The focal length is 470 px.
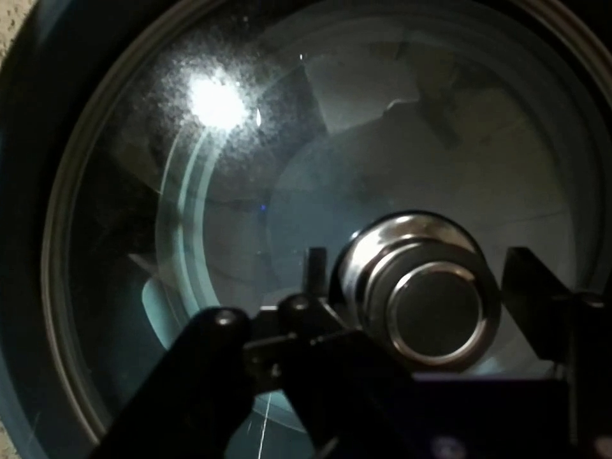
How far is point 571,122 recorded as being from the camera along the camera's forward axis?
0.209 meters

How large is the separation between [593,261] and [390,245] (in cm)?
13.0

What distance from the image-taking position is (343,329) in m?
0.107

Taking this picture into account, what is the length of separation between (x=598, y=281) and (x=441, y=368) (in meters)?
0.121

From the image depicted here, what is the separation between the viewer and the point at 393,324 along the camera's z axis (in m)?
0.146

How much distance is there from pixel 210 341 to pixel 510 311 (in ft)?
0.340

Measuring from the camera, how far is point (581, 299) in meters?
0.120

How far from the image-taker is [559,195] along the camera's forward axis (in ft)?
0.740

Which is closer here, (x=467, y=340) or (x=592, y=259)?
(x=467, y=340)

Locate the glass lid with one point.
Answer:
(371, 160)

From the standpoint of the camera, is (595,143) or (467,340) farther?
(595,143)

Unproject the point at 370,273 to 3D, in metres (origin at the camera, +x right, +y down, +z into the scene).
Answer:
(0.021, 0.014, 0.150)

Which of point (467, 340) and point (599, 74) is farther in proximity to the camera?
point (599, 74)

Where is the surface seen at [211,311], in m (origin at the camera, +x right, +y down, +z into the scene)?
(-0.023, 0.020, 0.118)

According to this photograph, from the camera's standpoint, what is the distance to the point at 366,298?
0.484 ft

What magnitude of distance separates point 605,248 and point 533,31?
0.349 feet

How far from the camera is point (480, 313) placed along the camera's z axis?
0.481 ft

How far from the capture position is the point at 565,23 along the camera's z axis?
18.0 cm
